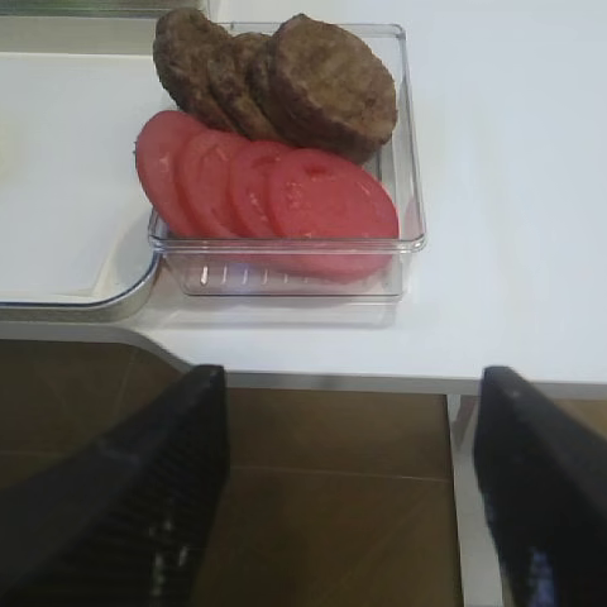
Keeping the camera still, which direction would the tomato slice near (204, 161) have to move to be centred left-to-right in the image? Answer left or right.
right

Is the red slice near (170, 129) more than 100 millimetres from the gripper's fingertips in a straight line? Yes or no?
yes

